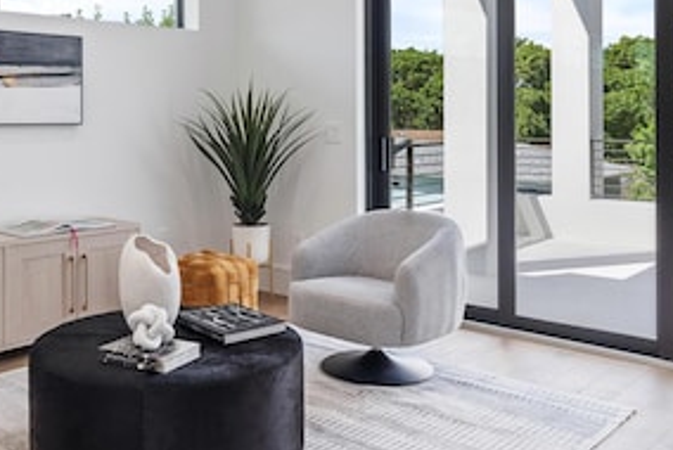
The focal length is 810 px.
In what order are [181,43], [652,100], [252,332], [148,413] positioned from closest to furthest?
[148,413]
[252,332]
[652,100]
[181,43]

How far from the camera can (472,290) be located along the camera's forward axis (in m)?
5.07

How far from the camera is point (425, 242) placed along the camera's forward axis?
4007 mm

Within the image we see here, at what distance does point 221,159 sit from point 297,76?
2.52 ft

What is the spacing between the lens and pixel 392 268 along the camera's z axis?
4.09 metres

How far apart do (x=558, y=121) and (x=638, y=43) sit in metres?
0.57

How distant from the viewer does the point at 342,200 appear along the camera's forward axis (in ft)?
17.5

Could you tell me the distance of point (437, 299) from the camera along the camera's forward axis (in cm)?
368

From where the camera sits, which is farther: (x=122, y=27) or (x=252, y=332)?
(x=122, y=27)

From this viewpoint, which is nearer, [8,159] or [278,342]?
[278,342]

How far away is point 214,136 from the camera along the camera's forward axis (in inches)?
218

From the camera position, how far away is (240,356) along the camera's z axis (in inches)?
109

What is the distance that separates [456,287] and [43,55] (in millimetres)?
2601

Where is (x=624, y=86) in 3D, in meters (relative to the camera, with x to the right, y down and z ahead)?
(1.46, -0.73, 4.33)

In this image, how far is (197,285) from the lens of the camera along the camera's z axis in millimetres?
4521

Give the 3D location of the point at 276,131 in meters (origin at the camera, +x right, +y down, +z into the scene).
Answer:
(-0.43, -0.66, 5.57)

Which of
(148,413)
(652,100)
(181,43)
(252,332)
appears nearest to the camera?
(148,413)

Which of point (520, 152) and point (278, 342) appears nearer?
point (278, 342)

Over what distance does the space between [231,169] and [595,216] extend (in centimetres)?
222

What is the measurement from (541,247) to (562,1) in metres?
1.37

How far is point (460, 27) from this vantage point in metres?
4.92

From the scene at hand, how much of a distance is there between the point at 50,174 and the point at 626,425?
3175 mm

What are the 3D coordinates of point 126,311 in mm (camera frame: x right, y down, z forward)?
(-781, 318, 2954)
